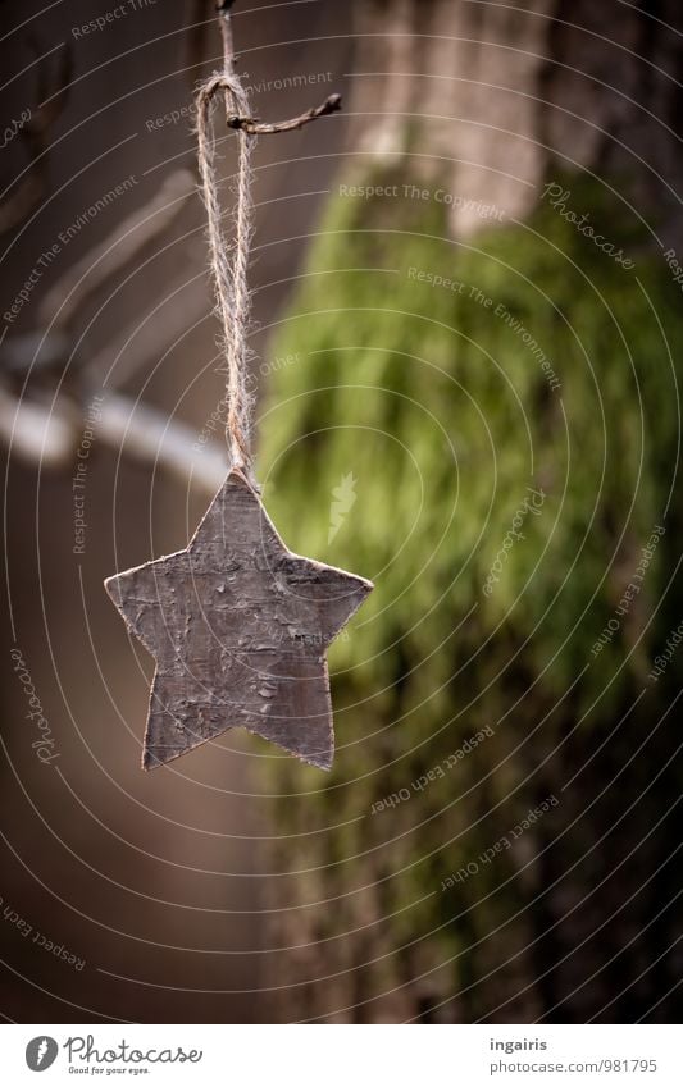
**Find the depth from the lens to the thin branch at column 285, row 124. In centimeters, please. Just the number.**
35.8

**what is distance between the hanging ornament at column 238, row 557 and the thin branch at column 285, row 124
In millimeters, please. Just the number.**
111

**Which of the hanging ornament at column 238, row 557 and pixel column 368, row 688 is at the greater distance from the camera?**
pixel column 368, row 688

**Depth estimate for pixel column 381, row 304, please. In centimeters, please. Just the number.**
55.1

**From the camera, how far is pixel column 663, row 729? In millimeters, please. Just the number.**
543

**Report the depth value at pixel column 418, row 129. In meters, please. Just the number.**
0.553

